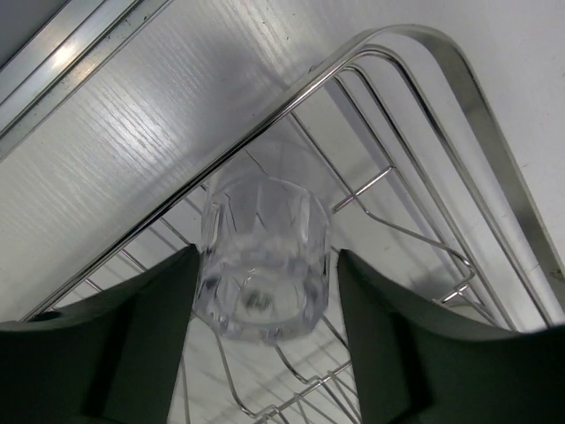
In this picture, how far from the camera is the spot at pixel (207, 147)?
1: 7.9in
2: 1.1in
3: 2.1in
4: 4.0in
1: 7.9in
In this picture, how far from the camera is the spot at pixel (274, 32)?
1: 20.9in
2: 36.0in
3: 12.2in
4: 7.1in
4: 7.1in
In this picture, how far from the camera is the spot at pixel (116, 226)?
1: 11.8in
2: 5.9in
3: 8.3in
3: 8.3in
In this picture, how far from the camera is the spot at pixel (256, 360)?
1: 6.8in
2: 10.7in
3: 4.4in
2: 10.7in
